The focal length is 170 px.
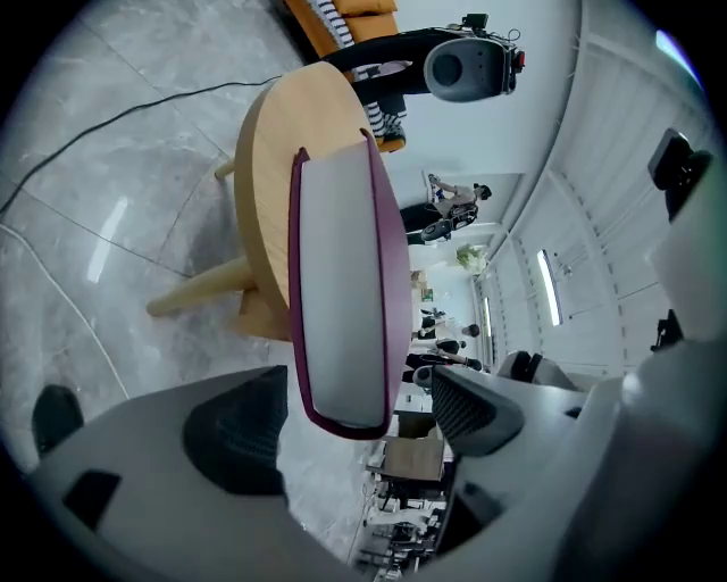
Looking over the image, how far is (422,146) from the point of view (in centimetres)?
176.8

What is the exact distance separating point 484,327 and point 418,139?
4850mm

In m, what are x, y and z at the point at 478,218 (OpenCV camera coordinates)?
(2.513, -1.517, 3.162)

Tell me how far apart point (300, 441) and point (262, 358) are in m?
0.421

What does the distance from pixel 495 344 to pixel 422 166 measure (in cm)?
483.7

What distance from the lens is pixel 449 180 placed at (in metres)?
2.281

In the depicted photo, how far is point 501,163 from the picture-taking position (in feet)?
5.884

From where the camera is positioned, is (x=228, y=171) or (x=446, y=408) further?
(x=228, y=171)

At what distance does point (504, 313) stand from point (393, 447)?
4594mm

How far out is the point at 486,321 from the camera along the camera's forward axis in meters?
4.281

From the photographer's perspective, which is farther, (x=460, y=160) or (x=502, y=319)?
(x=502, y=319)

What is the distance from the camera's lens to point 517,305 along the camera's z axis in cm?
327.6

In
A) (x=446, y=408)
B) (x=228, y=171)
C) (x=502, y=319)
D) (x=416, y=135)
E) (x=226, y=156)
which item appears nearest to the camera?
(x=446, y=408)

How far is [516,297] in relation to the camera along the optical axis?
129.91 inches

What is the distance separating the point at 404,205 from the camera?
224.6 cm

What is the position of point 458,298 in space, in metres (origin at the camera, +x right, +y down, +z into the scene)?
(2.693, 0.278, 4.477)

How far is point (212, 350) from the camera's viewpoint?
0.320 m

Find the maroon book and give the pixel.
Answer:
(341, 262)
